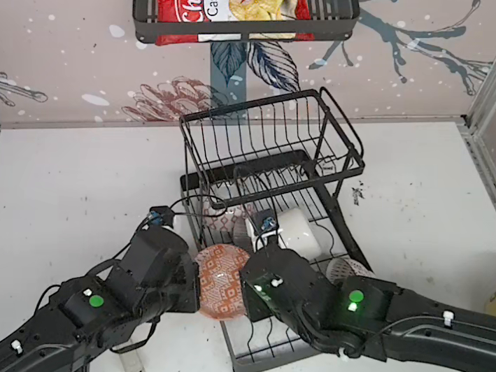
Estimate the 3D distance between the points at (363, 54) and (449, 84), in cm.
23.4
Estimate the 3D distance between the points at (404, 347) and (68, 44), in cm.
90.6
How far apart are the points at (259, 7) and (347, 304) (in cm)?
54.7
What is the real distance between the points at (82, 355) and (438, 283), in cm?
71.8
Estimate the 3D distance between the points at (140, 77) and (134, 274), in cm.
67.6
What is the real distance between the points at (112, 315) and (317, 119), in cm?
55.6
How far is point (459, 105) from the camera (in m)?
1.25
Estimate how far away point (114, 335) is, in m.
0.55
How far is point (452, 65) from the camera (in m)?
1.16
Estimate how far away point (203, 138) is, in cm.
89.6
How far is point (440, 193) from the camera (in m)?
1.09
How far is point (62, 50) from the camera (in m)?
1.13
